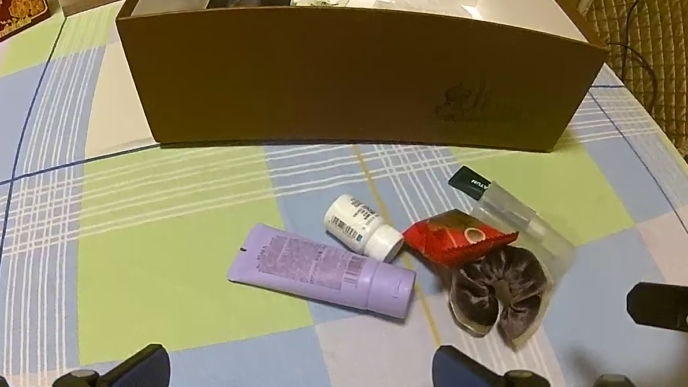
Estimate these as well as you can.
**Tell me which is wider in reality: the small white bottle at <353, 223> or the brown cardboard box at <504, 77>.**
the brown cardboard box

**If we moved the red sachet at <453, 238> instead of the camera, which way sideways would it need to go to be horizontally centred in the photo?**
left

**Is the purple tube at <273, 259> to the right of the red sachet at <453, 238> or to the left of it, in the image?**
left

